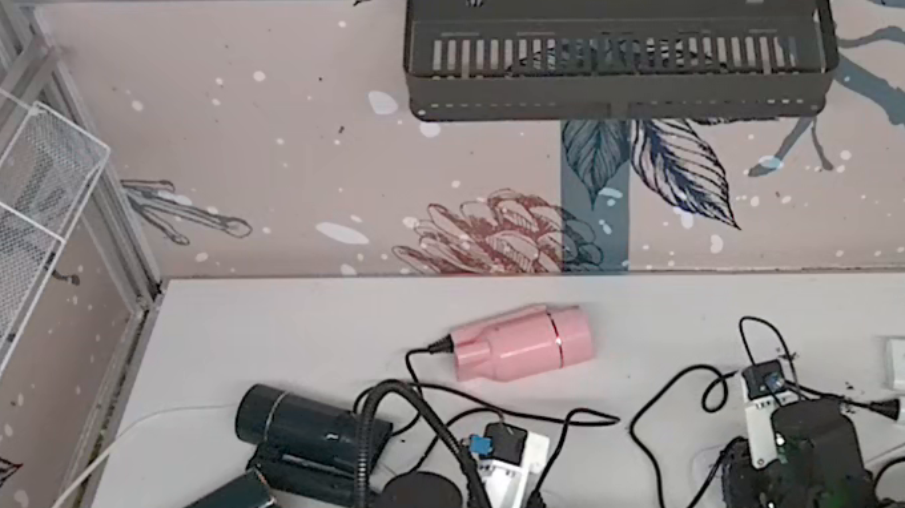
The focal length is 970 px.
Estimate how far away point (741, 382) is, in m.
0.884
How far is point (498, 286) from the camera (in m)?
1.273
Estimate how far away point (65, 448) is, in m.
1.121
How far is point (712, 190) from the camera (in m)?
1.190
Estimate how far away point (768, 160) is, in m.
1.157
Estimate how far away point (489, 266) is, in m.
1.269
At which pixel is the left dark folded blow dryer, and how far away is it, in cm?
(321, 451), 101.2 cm
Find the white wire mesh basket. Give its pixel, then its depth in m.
(35, 177), 1.051 m
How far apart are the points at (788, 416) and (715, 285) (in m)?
0.488
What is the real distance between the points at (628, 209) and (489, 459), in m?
0.544
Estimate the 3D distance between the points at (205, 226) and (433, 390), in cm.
38.4
